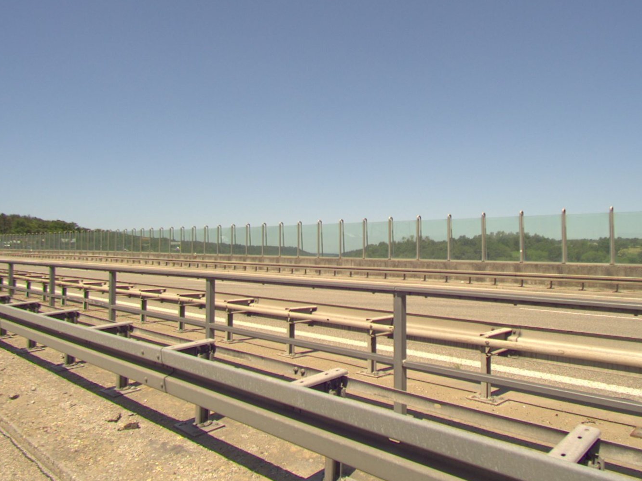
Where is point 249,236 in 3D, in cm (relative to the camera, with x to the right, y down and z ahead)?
(-564, -28, 3861)

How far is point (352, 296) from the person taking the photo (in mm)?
17468

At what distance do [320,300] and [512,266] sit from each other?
40.7ft

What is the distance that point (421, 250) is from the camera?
90.4 ft

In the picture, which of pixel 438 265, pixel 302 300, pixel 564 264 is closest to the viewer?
pixel 302 300

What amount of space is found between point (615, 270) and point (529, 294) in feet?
13.9

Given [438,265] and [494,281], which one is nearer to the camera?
[494,281]

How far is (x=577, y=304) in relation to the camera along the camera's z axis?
14.8m

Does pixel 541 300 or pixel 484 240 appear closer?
pixel 541 300

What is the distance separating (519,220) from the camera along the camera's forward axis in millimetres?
23074

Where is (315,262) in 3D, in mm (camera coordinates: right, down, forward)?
(-323, 1472, 32874)

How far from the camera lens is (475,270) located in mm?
24766

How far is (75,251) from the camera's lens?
63528mm

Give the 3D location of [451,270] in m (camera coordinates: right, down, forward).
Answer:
(7.04, 1.54, 25.64)

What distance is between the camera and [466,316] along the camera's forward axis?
11.6 metres

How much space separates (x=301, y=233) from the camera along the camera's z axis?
34414 millimetres

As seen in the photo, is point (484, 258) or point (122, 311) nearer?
point (122, 311)

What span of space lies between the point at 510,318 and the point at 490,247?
14.2m

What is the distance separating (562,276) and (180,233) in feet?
112

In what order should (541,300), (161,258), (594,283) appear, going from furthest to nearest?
(161,258) → (594,283) → (541,300)

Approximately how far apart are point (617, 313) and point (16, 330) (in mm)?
13633

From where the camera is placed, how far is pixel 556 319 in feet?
36.4

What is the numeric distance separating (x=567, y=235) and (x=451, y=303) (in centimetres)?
1033
